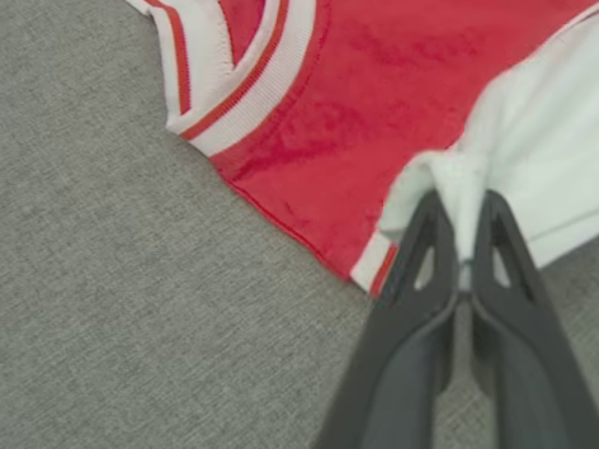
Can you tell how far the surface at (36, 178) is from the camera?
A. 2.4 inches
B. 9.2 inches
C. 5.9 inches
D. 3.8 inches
B. 9.2 inches
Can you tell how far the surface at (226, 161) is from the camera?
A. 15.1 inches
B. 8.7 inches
B. 8.7 inches
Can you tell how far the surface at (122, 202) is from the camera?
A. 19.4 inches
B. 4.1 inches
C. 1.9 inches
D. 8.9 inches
D. 8.9 inches
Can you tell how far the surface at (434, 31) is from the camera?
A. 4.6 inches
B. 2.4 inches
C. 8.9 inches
C. 8.9 inches
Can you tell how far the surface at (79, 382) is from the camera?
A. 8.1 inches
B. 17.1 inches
A. 8.1 inches
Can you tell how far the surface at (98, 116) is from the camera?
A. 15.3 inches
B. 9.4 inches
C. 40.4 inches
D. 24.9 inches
B. 9.4 inches
